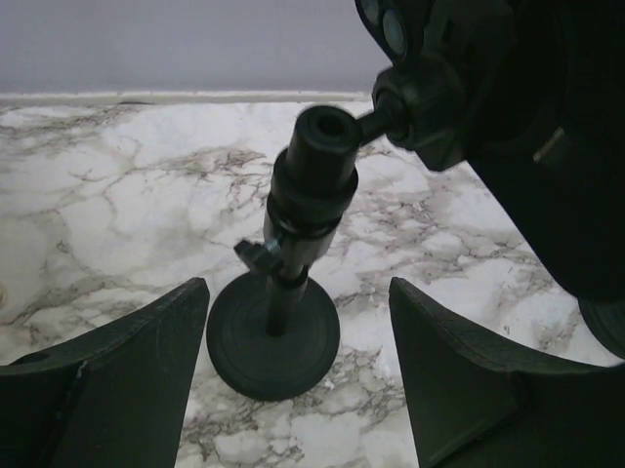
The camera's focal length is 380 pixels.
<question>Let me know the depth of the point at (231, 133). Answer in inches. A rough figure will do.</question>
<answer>About 16 in.</answer>
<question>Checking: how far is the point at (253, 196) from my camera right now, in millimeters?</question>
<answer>About 381 mm.</answer>
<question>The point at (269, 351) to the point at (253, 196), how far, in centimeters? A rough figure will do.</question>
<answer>About 15 cm.</answer>
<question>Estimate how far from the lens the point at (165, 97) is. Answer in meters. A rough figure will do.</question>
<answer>About 0.41 m.</answer>
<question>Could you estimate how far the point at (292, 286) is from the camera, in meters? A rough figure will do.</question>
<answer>About 0.20 m.</answer>
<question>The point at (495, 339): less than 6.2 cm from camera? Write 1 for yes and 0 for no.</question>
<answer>0</answer>
